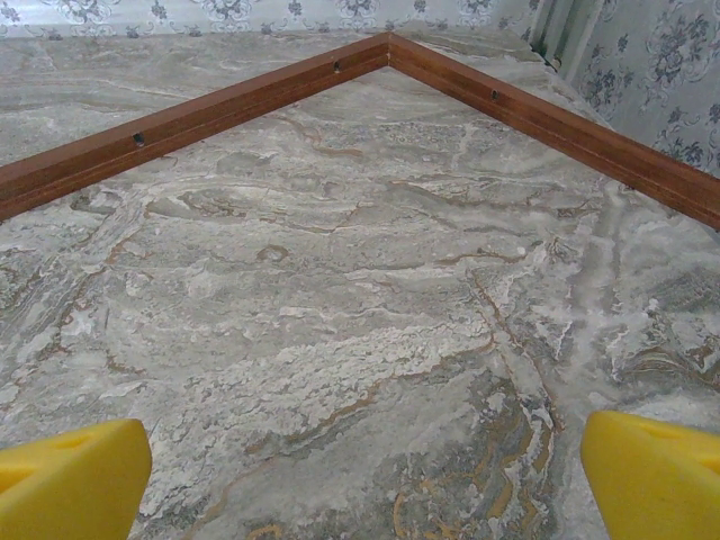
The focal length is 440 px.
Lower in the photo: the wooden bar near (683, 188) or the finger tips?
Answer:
the finger tips
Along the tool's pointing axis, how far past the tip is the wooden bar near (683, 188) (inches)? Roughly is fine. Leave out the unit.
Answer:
7
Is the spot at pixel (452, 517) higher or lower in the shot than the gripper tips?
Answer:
lower
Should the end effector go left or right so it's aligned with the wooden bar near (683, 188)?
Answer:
right
